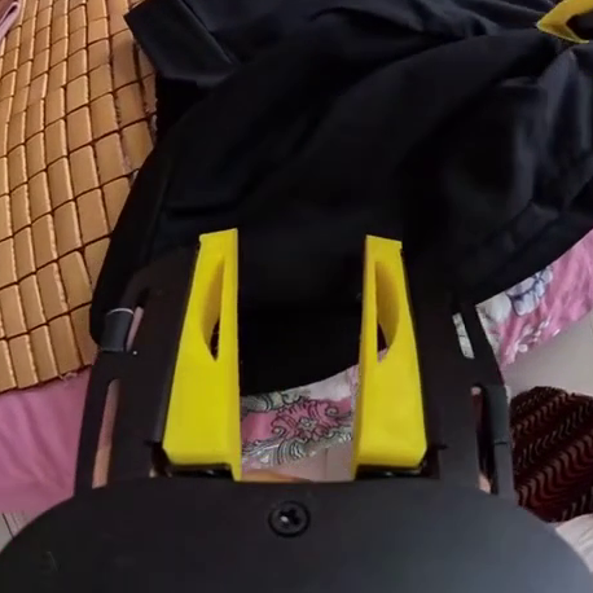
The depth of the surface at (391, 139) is 20.2 cm.
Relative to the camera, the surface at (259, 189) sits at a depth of 20.4 cm.
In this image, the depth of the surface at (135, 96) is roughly 26.9 cm.
